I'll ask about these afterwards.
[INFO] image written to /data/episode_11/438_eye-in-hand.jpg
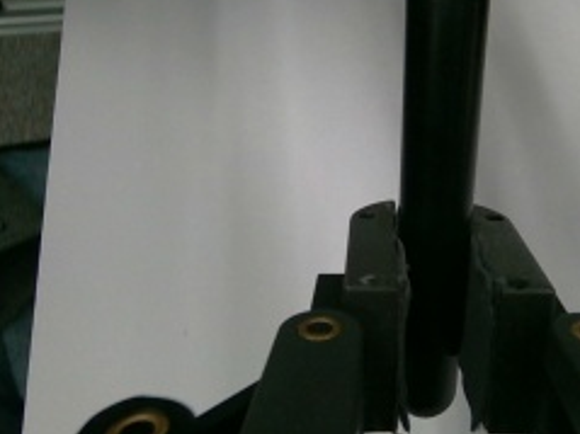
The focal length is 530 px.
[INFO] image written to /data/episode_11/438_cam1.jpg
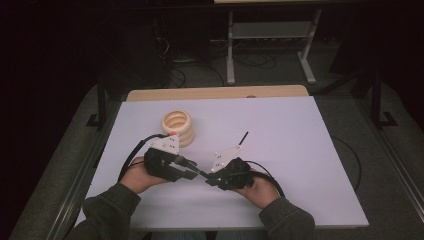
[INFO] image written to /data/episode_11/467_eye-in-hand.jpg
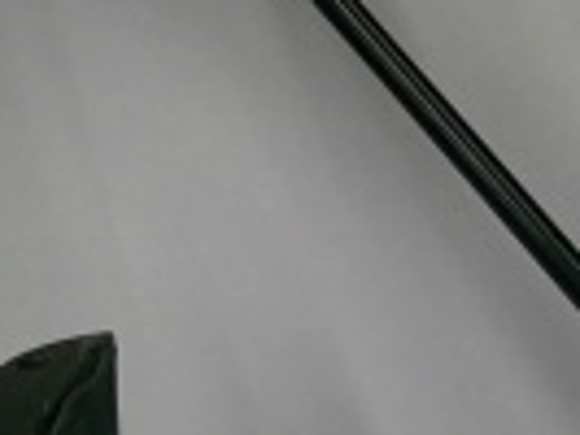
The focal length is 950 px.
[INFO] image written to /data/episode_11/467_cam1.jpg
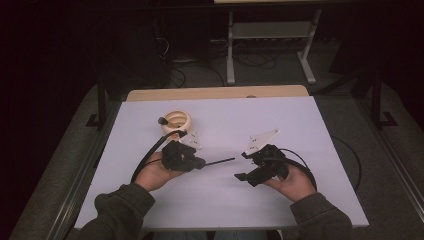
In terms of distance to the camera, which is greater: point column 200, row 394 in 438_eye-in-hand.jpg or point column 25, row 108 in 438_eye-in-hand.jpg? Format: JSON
{"estimate": "point column 25, row 108 in 438_eye-in-hand.jpg"}
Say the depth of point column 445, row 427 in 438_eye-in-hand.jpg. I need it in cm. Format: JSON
{"estimate_cm": 14.5}
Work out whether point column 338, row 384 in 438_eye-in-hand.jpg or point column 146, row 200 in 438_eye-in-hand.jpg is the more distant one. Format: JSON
{"estimate": "point column 146, row 200 in 438_eye-in-hand.jpg"}
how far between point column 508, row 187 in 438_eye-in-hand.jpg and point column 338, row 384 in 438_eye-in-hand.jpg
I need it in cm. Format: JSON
{"estimate_cm": 14.0}
